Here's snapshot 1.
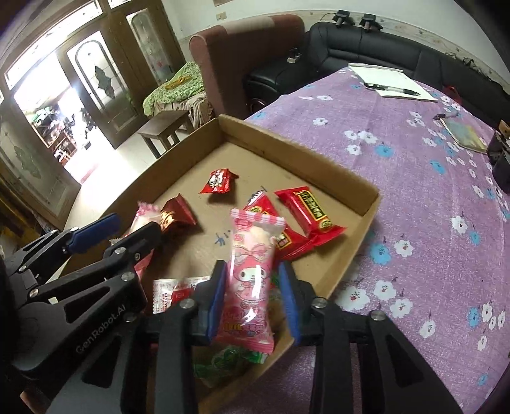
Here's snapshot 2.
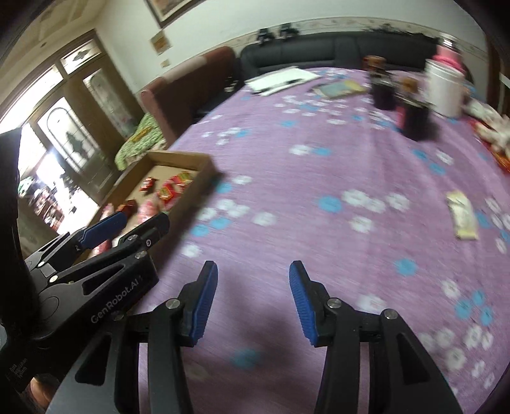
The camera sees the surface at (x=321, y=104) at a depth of 34.1 centimetres.
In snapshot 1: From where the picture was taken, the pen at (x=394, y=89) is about 28.1 centimetres away.
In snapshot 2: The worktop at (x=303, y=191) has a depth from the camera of 22.1 centimetres.
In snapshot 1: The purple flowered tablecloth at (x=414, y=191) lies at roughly 16.1 centimetres from the camera.
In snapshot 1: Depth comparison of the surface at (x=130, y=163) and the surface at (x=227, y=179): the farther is the surface at (x=130, y=163).
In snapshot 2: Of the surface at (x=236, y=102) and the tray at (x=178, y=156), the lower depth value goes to the tray at (x=178, y=156).
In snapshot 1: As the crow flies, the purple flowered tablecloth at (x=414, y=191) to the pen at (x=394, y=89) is 30.5 centimetres.
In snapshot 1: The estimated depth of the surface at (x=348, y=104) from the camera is 26.0 centimetres.
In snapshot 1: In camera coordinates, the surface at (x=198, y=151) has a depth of 22.6 centimetres.
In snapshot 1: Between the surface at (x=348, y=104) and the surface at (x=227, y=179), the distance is 24.5 centimetres.
